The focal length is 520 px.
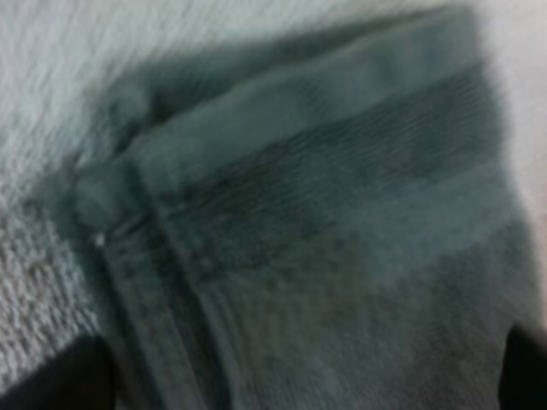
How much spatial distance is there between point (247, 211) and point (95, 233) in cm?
3.0

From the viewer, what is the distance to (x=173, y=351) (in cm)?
9.5

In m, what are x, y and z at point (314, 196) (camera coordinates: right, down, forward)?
(0.007, -0.004, 0.115)

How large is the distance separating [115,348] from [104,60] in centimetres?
5.5

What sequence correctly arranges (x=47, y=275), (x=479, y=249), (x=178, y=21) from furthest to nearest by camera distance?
(x=479, y=249)
(x=178, y=21)
(x=47, y=275)

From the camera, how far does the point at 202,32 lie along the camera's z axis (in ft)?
0.378

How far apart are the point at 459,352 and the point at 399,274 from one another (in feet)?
0.123

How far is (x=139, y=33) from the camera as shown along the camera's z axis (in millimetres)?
106

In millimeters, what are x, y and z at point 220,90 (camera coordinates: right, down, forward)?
(-12, -23, 98)

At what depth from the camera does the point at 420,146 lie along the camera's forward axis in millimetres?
137

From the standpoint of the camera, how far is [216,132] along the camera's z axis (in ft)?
0.321

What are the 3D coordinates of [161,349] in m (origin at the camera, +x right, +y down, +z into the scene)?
(-0.022, 0.024, 0.094)

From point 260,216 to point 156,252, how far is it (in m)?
0.023

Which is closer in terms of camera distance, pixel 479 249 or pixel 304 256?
pixel 304 256

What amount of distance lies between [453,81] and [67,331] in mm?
115

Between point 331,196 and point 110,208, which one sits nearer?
point 110,208

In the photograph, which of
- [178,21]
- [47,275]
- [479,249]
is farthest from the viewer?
[479,249]

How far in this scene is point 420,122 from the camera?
0.136m

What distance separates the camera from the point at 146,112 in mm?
89

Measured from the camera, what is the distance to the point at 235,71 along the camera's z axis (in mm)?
105

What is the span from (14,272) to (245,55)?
0.216 ft

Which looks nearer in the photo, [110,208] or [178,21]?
[110,208]

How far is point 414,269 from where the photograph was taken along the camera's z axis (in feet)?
0.456
